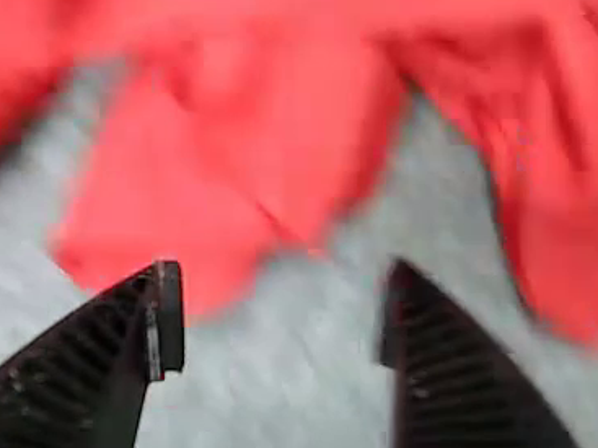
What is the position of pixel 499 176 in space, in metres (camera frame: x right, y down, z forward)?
(0.052, -0.013, 0.201)

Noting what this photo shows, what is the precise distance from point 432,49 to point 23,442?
0.142 m

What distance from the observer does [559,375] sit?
0.699 feet

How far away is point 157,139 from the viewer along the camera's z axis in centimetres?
18.7

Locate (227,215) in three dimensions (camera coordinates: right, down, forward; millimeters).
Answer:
(-18, -2, 185)

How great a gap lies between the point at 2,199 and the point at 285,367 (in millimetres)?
90

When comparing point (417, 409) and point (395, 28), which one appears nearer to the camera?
point (417, 409)

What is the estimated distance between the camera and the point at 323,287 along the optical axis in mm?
205

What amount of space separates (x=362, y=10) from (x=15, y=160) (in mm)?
99

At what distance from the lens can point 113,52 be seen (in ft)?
0.620

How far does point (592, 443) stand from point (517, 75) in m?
0.102

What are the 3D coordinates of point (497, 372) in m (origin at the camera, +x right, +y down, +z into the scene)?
(0.027, 0.020, 0.107)

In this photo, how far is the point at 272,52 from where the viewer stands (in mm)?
182

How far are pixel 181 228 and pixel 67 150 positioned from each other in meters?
0.038

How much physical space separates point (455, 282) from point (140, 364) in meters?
0.113

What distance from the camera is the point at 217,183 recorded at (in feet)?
0.607

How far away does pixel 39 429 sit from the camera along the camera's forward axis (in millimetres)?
90

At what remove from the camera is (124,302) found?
12.0 cm

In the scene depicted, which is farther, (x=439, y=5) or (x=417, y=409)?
(x=439, y=5)

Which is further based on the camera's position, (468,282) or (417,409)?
(468,282)

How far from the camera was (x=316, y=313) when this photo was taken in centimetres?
20.6
